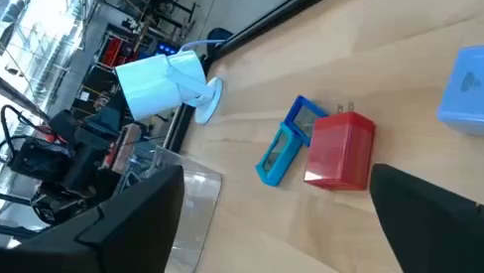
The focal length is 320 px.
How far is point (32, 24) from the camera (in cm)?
415.6
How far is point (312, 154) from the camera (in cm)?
26.7
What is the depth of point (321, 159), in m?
0.254
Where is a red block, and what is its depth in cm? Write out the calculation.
Position in the image: (338, 162)
Endpoints: (310, 145), (370, 155)
Apparent size = √((370 - 310)² + (155 - 145)²) = 61 px
Actual size ≈ 4.8 cm
Distance from the camera = focal length × actual size / apparent size = 320 × 4.8 / 61 = 25.2 cm
